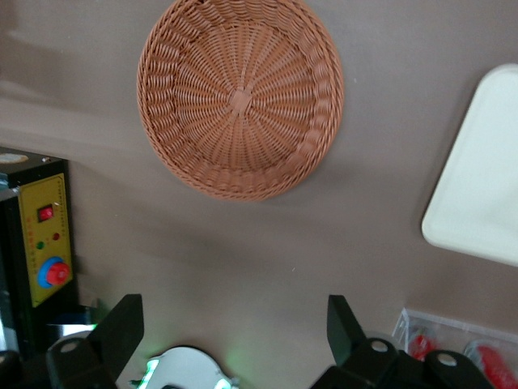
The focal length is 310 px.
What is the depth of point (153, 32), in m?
0.424
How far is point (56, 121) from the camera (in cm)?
55.4
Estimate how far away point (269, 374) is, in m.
0.657
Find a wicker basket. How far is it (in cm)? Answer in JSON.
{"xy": [241, 77], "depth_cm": 46.9}
